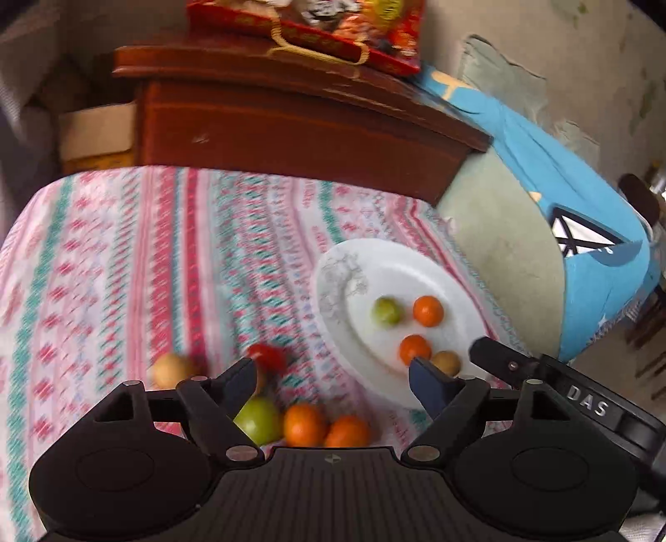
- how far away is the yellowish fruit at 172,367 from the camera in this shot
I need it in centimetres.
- About 17.3 centimeters
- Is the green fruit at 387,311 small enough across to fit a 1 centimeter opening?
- No
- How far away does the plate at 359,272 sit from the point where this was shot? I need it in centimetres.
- About 32.1 centimeters
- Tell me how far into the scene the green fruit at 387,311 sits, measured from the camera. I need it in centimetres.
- About 28.6 centimeters
